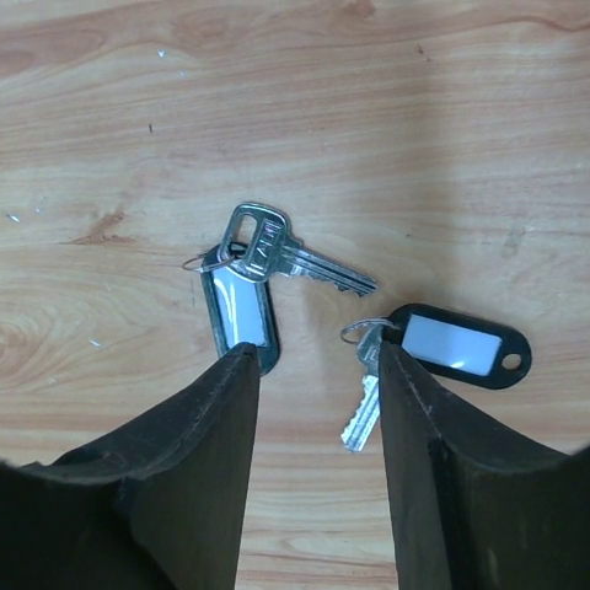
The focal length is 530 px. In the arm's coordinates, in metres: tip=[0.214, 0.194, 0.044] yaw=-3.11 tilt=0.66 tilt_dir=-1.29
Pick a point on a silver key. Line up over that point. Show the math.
Silver key: at (275, 255)
Spot straight below the gripper: (320, 322)
Error right in the image ≈ -0.014 m
Error up in the image ≈ 0.023 m
Image right, in the arm's axes = (cos(yaw), sin(yaw)) = (cos(-3.11), sin(-3.11)) = (-1.000, -0.032)
Image up, in the arm's axes = (-sin(yaw), cos(yaw)) = (0.032, -1.000)
Move = error right × image right + error up × image up = -0.014 × (-1.000, -0.032) + 0.023 × (0.032, -1.000) = (0.015, -0.023) m
Target = tip + move = (0.214, 0.194) + (0.015, -0.023) = (0.229, 0.171) m
Distance to move = √(0.015² + (-0.023)²) = 0.027 m
Lined up before the move (within 0.02 m)? 0.027 ≥ 0.02, so no
